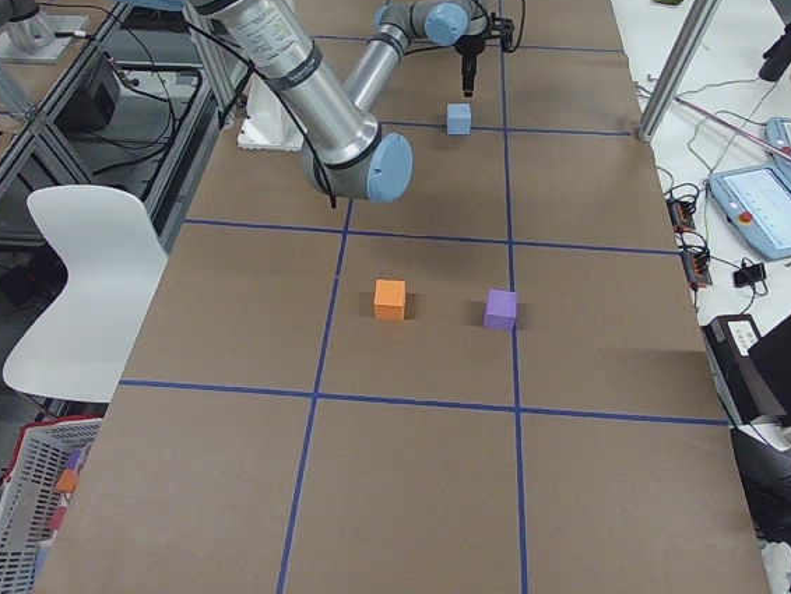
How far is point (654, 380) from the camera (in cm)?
103.5
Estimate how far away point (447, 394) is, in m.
1.019
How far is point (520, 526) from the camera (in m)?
0.888
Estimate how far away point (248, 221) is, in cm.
126.7
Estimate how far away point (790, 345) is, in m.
0.913
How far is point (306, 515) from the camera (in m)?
0.899
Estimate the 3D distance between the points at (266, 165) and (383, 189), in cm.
63.8
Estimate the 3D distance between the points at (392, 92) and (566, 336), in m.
0.887
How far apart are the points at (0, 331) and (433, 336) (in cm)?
175.5
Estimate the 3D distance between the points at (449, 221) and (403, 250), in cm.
14.3
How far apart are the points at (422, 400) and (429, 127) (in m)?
0.783
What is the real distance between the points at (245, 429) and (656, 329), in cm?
86.4
